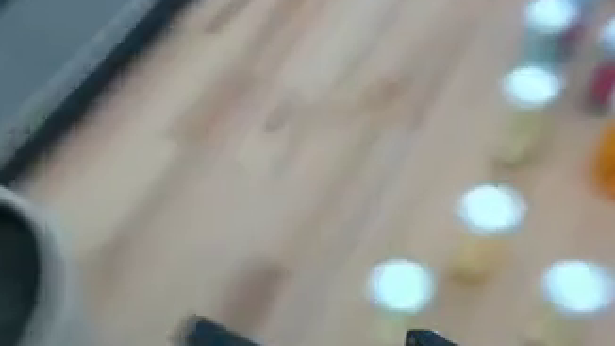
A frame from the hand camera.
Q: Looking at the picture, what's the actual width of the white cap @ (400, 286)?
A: Somewhere near 30 millimetres.
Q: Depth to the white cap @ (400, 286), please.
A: Around 285 millimetres.
